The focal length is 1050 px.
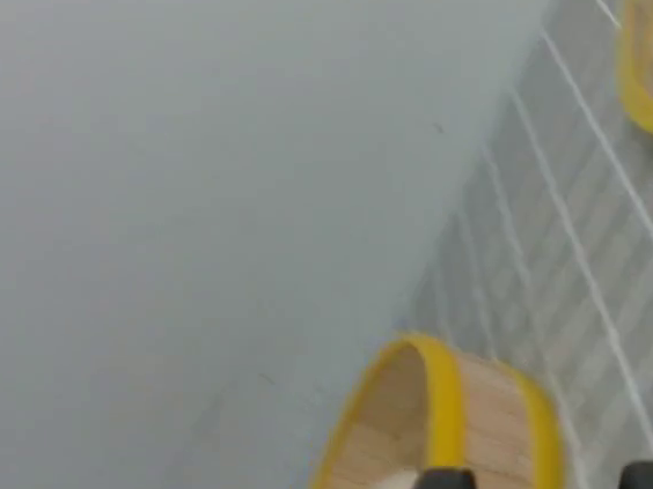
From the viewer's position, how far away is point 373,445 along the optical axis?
2.099 feet

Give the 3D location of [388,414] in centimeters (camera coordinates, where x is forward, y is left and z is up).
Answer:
(62.9, -3.7, -10.2)

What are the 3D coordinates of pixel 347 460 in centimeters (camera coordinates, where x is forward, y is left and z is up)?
(64.7, -1.3, -13.3)

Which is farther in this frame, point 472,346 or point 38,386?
point 38,386

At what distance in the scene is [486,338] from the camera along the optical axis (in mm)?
642

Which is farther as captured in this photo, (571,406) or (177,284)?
(177,284)

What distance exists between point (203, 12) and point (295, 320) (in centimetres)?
25.9

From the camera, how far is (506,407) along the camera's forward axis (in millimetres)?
496

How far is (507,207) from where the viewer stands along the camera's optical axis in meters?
0.688

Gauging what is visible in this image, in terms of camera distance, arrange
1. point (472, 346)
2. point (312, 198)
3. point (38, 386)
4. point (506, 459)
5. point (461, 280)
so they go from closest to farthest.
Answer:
point (506, 459)
point (472, 346)
point (461, 280)
point (312, 198)
point (38, 386)

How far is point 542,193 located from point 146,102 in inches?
12.31

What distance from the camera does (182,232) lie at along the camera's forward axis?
841 mm

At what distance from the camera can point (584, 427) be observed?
1.546 ft

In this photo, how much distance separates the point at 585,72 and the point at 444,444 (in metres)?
0.279

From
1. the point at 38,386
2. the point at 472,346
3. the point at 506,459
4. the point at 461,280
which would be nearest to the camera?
the point at 506,459

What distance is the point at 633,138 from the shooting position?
20.74 inches

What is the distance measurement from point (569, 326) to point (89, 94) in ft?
1.371

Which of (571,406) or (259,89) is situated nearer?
(571,406)

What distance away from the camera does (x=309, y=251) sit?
2.789 feet

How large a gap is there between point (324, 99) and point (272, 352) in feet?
0.738

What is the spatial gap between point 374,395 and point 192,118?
28.0 centimetres

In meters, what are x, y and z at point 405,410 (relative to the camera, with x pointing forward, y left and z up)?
(0.620, -0.046, -0.099)

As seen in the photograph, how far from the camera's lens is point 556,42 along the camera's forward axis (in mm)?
705
